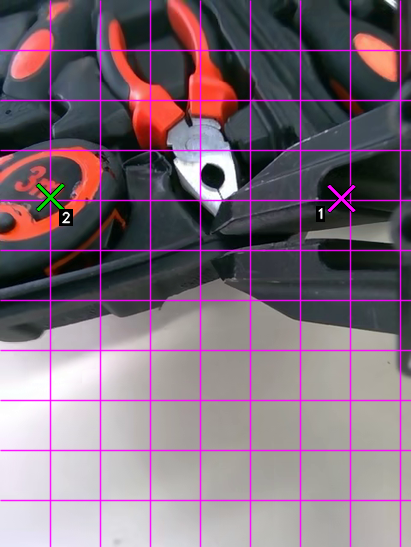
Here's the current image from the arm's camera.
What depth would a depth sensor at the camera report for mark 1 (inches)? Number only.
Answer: 2.4
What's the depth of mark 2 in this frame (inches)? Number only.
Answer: 3.8
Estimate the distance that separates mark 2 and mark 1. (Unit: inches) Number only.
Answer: 3.1
